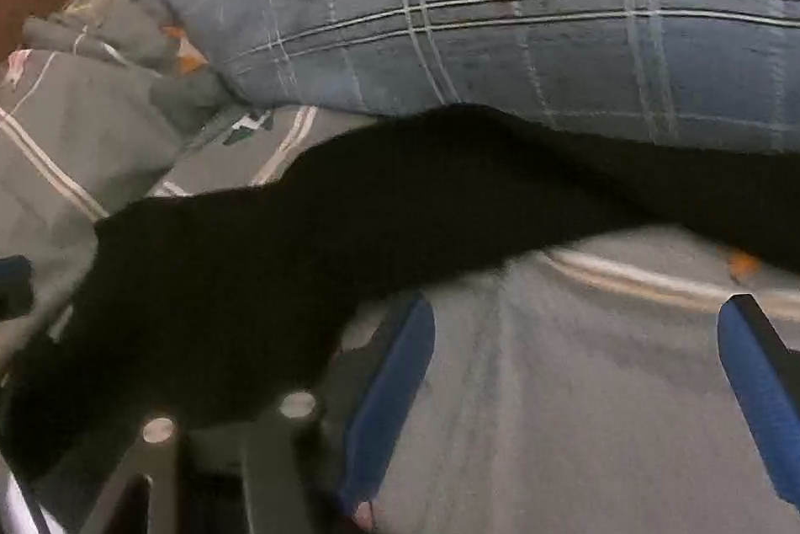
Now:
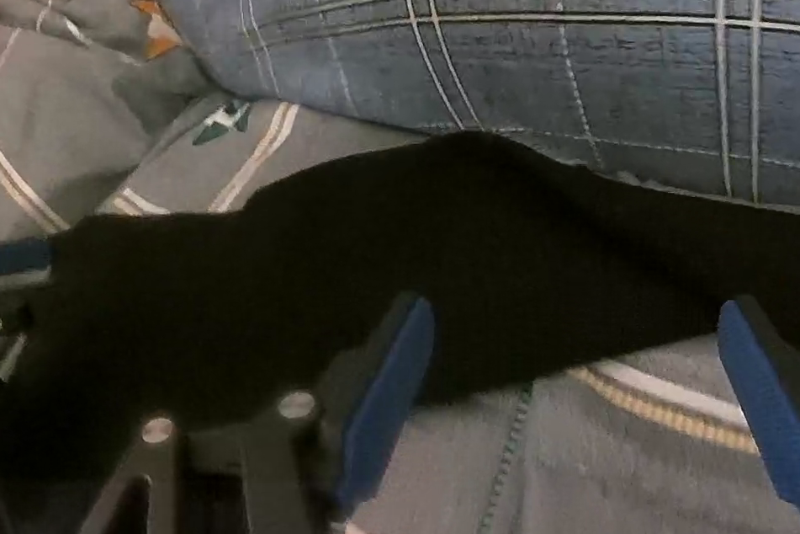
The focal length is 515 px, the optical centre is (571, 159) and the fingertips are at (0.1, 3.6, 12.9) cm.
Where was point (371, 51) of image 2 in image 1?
[377, 58]
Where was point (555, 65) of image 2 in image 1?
[517, 56]
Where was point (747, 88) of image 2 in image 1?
[656, 61]
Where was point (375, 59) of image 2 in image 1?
[381, 63]
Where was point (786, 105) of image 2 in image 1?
[687, 71]
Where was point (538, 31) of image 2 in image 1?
[504, 32]
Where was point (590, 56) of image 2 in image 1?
[543, 47]
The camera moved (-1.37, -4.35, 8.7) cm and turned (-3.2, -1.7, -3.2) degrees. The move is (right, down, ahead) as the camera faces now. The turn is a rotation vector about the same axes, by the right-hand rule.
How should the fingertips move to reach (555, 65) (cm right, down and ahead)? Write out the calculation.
Same point in image 1: (517, 56)
Lens distortion: small
With the camera's turn undone = (517, 56) rotated by (3.2, 1.7, 3.2) degrees = (538, 24)
Parallax in y = 24 - 65 = -41 px
Pixels from centre = 24 - 159 = -135 px
Depth = (focal length · move down - pixels from centre · move ahead) / parallax = (515 · (-4.35) - (-135) · 8.7) / (-41) = (-2240.25 - (-1174.5)) / (-41) = -1065.75 / (-41) = 26.0 cm
Right of the camera = (x - centre x) · depth / focal length = (555 - 571) · 26.0 / 515 = -0.8 cm
Down from the camera = (y - centre y) · depth / focal length = (65 - 159) · 26.0 / 515 = -4.7 cm
Offset = (right, down, depth) - fingertips = (-0.8, -4.7, 26.0) - (0.1, 3.6, 12.9) = (-0.9, -8.3, 13.1) cm
Would the fingertips close on that exact spot? no
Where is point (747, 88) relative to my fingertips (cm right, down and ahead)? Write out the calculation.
Same point in image 1: (656, 61)
Lens distortion: too large to triangulate
Depth ≈ 22.4 cm
Right of the camera ≈ 8.0 cm
Down from the camera ≈ -3.2 cm
Offset = (right, down, depth) - fingertips = (8.0, -3.2, 22.4) - (0.1, 3.6, 12.9) = (7.9, -6.8, 9.5) cm
Would the fingertips close on that exact spot? no
